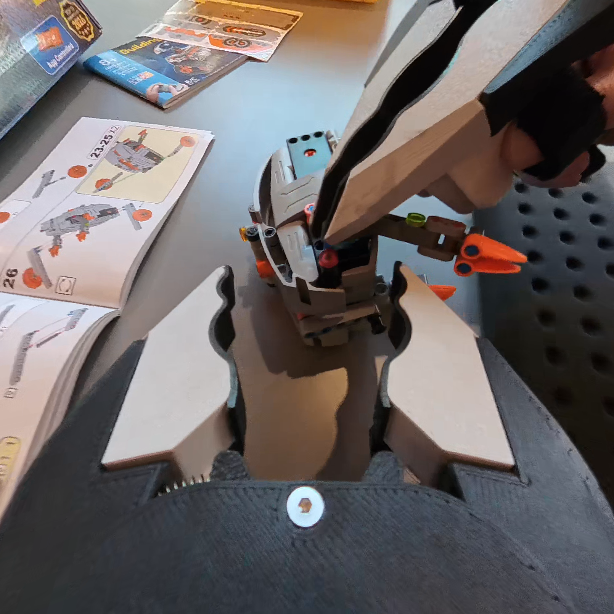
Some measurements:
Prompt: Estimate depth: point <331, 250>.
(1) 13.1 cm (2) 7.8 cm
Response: (1)

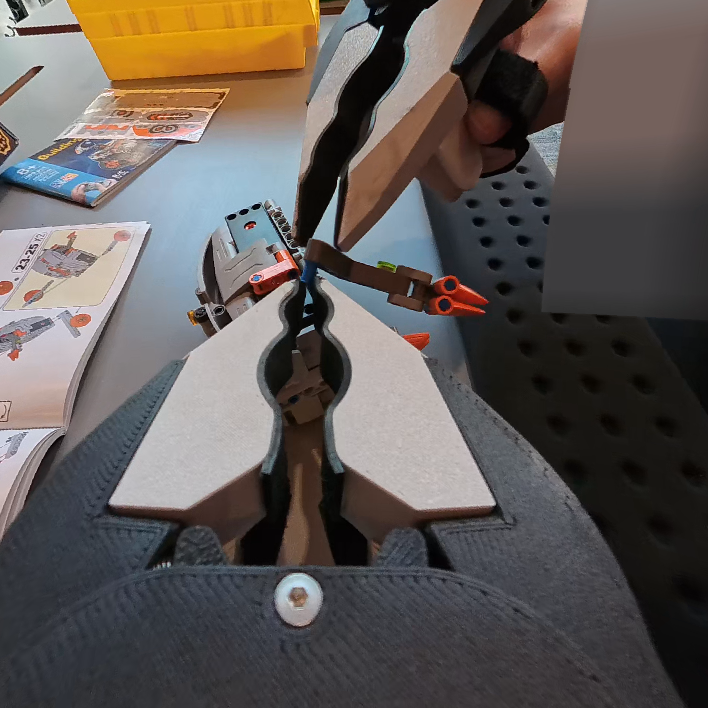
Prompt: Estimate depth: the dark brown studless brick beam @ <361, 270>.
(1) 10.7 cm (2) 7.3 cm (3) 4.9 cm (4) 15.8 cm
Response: (4)

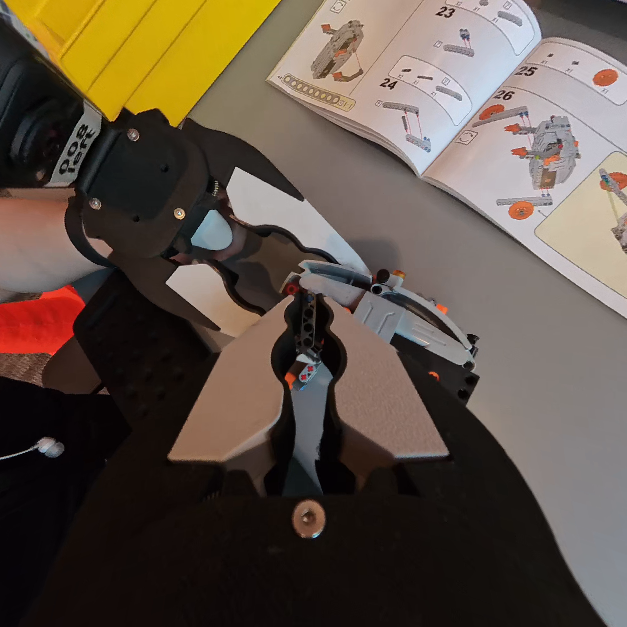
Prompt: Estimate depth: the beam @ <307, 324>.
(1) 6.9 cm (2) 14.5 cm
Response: (2)

